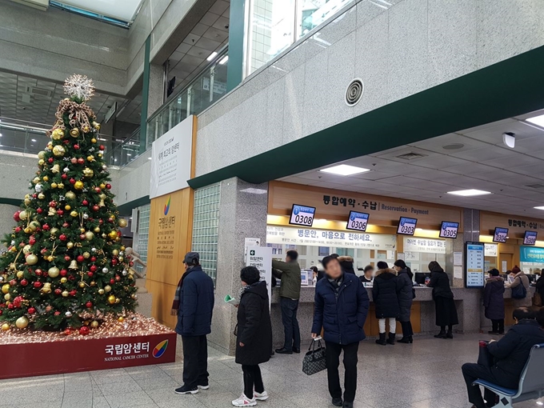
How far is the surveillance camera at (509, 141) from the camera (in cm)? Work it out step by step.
Endpoints: (509, 132), (509, 147)
Real size ≈ 16.6 cm
Size in pixels = 147 − 132 = 15 px
Focal length ≈ 430 px
Depth = focal length × real size ÷ size in pixels = 430 × 16.6 ÷ 15 = 475.9 cm
